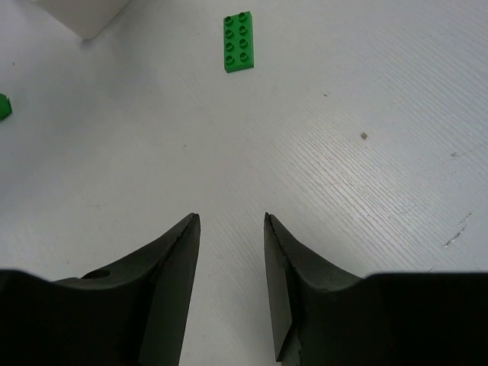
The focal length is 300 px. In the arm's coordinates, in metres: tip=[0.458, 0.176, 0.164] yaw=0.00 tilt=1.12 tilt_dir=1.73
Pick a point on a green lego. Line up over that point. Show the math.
Green lego: at (238, 26)
Going straight down, the gripper lands at: (284, 235)
Offset right in the image ≈ -0.045 m
Offset up in the image ≈ 0.227 m
Image right, in the arm's axes = (cos(yaw), sin(yaw)) = (cos(0.00), sin(0.00)) = (1.000, 0.000)
Image up, in the arm's axes = (-sin(yaw), cos(yaw)) = (0.000, 1.000)
Move = offset right × image right + offset up × image up = -0.045 × (1.000, 0.000) + 0.227 × (0.000, 1.000) = (-0.045, 0.227) m
Goal = tip + move = (0.458, 0.176) + (-0.045, 0.227) = (0.413, 0.403) m
Distance to move = √((-0.045)² + 0.227²) = 0.231 m
Lined up before moving (within 0.02 m)? 0.231 ≥ 0.02, so no
